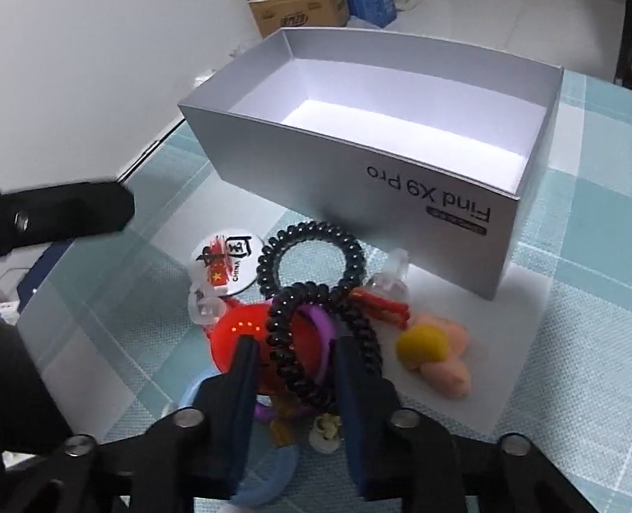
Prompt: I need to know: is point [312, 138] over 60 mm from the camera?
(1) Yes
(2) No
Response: 1

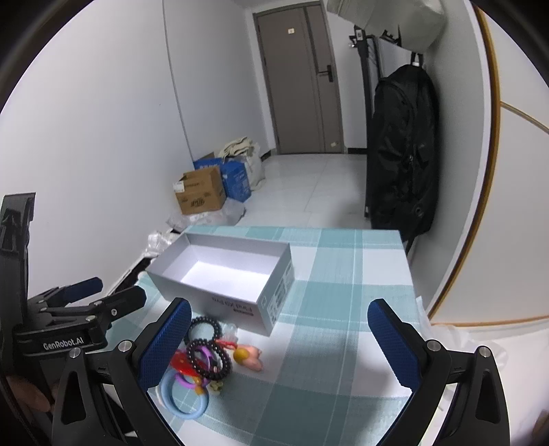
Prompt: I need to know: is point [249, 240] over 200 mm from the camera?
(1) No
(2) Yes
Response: 2

